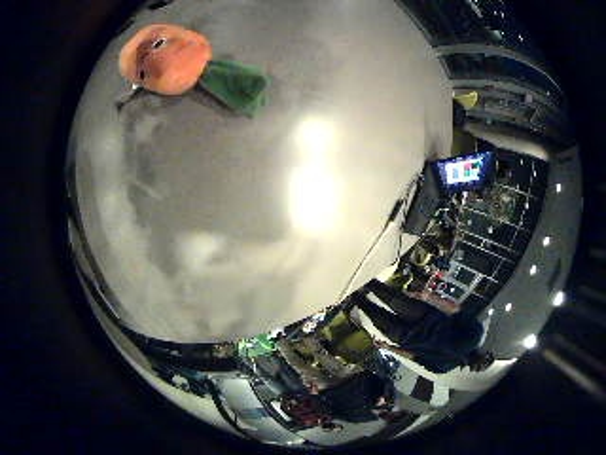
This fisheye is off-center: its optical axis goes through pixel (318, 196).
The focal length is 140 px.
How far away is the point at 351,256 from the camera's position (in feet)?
0.96

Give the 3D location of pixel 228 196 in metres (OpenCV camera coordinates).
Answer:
(-0.103, 0.008, 0.139)

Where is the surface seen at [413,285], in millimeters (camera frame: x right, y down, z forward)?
(2027, 2124, 2395)

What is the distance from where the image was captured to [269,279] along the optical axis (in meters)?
0.19

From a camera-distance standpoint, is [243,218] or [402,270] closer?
[243,218]

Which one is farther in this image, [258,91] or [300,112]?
[300,112]

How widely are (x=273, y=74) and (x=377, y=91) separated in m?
0.19

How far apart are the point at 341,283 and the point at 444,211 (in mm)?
708

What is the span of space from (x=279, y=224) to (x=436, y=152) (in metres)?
0.65

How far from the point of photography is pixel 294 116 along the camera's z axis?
0.16m

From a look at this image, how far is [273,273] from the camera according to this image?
7.62 inches

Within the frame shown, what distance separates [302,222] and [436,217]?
0.79 meters

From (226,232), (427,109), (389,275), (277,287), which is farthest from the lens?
(389,275)

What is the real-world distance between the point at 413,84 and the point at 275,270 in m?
0.54

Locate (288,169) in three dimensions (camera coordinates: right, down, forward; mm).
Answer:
(-41, -24, 171)

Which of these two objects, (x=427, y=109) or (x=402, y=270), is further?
(x=402, y=270)

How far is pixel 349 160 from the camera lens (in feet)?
0.73

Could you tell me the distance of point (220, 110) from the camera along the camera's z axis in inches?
4.43

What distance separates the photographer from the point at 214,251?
0.14 m

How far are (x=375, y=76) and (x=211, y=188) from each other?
1.031 ft

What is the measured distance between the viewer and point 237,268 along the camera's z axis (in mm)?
160

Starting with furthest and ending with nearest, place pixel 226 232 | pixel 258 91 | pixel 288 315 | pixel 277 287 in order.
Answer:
pixel 288 315, pixel 277 287, pixel 226 232, pixel 258 91

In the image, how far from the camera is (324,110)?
17.7cm
